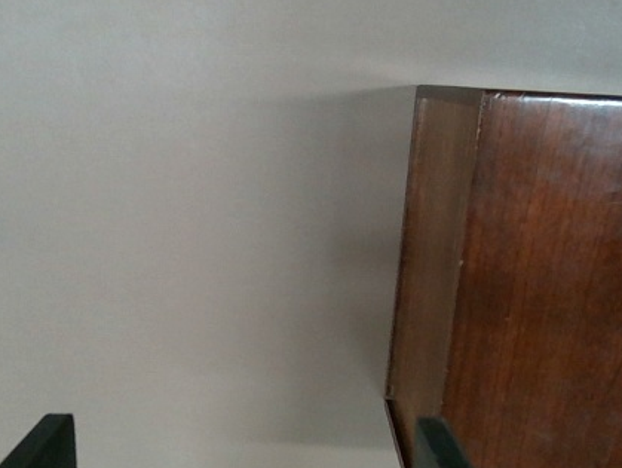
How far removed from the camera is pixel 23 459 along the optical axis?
12.1 centimetres

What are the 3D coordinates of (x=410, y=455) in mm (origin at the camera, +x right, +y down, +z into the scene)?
(87, 194, 510)

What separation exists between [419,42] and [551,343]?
30.9 cm

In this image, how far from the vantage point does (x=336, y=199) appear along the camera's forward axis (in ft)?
1.964

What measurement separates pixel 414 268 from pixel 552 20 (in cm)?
27.2

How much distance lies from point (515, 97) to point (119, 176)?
39.7 centimetres

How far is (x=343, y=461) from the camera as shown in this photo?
678 millimetres

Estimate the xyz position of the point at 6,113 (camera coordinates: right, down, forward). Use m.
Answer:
(-0.311, -0.123, 0.569)

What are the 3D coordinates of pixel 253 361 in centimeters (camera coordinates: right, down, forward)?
(-6.5, 14.3, 64.3)

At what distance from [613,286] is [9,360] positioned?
23.98 inches

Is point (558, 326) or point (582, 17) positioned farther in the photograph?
point (582, 17)

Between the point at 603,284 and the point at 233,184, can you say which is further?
the point at 233,184

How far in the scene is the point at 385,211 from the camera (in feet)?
1.976

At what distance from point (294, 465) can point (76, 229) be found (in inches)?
14.55

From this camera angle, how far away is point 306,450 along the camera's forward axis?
26.52 inches

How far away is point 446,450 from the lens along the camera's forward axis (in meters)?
0.132

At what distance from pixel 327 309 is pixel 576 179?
0.317 meters

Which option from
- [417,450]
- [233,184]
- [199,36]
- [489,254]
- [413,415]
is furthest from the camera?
[233,184]

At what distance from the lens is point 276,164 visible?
58.8 centimetres

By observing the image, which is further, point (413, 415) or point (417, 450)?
point (413, 415)

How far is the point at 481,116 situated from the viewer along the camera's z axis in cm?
36.8

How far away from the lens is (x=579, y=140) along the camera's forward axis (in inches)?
14.63

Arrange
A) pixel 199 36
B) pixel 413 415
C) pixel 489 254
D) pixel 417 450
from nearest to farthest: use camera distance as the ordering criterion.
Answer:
pixel 417 450, pixel 489 254, pixel 413 415, pixel 199 36
